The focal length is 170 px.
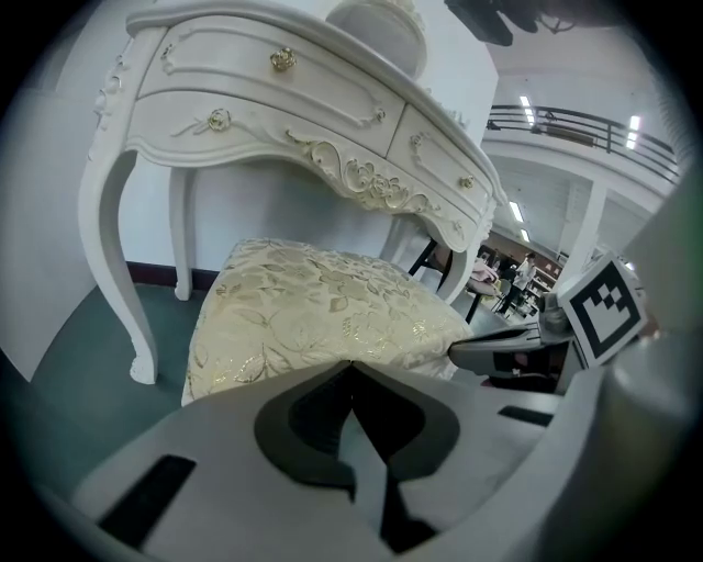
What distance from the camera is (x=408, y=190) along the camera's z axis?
0.926ft

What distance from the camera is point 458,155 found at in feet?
0.880

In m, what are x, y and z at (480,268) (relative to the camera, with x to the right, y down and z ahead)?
(0.529, -0.057, 0.572)

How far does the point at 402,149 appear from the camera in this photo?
0.792 ft

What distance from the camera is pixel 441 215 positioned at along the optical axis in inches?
13.19

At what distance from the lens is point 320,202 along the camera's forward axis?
62.9 cm

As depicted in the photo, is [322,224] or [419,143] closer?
[419,143]

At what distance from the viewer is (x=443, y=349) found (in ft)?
0.535

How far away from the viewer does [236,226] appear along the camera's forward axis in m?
0.547

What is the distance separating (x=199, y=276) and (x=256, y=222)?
36.6cm

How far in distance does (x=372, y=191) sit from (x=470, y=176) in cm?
26.7

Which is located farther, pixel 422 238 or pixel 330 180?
pixel 422 238

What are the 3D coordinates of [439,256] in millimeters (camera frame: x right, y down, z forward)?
(412, -121, 704)

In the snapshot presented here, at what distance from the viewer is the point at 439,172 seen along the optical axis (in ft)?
0.926

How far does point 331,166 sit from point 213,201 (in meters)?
0.538

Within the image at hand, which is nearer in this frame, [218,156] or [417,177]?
[218,156]

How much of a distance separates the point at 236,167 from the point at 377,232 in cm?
66.7
